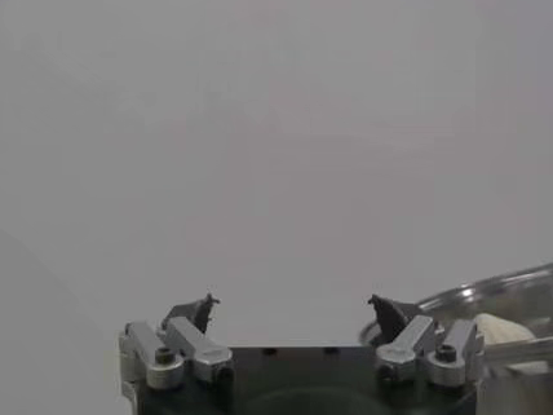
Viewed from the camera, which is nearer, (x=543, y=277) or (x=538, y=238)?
(x=543, y=277)

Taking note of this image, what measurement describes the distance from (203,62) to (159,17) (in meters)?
0.085

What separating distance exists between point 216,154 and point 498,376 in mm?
436

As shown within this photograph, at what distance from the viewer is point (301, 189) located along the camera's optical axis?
0.588m

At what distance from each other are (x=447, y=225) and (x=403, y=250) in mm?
79

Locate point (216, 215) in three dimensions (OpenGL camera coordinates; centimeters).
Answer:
(-8.1, -1.0, -57.0)

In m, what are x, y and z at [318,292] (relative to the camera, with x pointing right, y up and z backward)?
(0.057, -0.116, -0.580)

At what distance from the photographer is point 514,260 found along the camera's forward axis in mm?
631

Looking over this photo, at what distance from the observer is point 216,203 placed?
57.1 centimetres

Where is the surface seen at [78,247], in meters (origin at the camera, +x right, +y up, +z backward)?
(-0.257, -0.052, -0.545)

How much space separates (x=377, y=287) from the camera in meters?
0.592

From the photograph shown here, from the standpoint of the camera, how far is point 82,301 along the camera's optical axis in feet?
1.776

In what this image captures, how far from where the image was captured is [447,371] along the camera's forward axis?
0.149m

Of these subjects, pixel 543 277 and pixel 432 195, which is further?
pixel 432 195

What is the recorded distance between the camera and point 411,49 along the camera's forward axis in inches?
24.80

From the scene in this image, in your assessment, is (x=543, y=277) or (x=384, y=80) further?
(x=384, y=80)

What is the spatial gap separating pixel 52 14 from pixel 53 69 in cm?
7.4

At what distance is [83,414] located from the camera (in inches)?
20.96

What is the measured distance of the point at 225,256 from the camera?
568 millimetres

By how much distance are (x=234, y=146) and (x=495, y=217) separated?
39.9cm

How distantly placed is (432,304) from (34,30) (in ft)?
1.968
